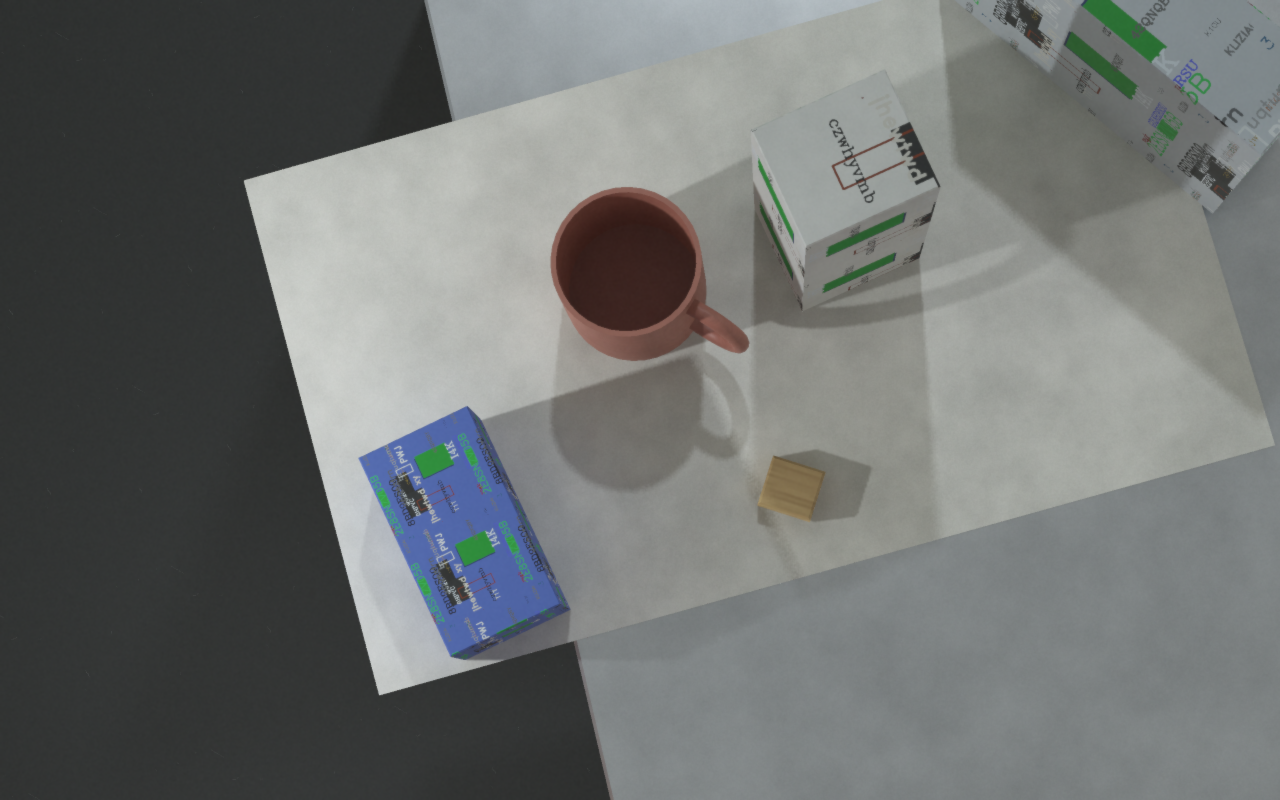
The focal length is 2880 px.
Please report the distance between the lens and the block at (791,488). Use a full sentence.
From the lens, the block at (791,488) is about 165 cm away.
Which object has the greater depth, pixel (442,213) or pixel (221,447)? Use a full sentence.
Given pixel (442,213) and pixel (221,447), the farther one from the lens is pixel (221,447).
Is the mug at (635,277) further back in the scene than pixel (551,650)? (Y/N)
N
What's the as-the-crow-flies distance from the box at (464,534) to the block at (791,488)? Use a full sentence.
A straight line from the box at (464,534) to the block at (791,488) would be 19 cm long.
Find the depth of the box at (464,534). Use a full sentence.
Measured from the camera, the box at (464,534) is 160 cm away.
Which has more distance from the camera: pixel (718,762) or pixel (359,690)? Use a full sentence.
Given pixel (359,690) and pixel (718,762), the farther one from the lens is pixel (359,690).
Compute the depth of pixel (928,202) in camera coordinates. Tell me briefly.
The range from the camera to pixel (928,202) is 149 cm.
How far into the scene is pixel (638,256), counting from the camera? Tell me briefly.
The camera depth at pixel (638,256) is 168 cm.
